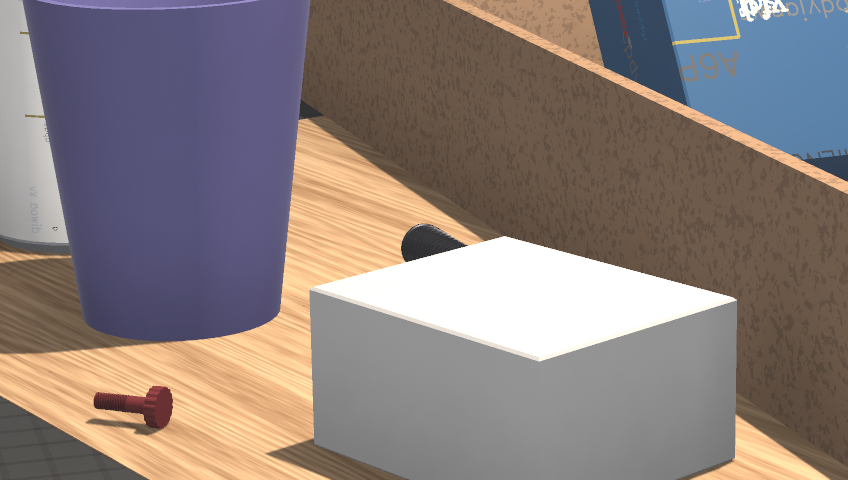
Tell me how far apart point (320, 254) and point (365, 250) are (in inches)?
0.63

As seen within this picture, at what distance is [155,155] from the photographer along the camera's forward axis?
0.81 meters

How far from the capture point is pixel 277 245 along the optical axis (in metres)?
0.85

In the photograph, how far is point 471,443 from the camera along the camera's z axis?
69.1 cm

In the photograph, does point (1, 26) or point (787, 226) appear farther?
point (1, 26)

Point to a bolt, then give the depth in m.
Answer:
[146, 406], 0.752 m

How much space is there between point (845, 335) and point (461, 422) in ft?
0.35

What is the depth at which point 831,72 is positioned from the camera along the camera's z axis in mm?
914

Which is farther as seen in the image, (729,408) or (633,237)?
(633,237)

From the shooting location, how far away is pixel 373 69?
42.12 inches

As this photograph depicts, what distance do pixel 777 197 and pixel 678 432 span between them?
7.8 centimetres

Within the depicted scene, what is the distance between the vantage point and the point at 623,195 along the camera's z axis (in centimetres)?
84.3

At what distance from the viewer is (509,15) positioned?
47.49 inches

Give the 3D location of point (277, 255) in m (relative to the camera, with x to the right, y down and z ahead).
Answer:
(-0.047, 0.005, 0.850)

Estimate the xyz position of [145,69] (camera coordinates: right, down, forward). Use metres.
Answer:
(-0.084, -0.051, 0.802)

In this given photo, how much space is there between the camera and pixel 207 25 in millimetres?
800

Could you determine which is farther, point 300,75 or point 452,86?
point 452,86

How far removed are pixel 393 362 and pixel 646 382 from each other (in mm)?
68
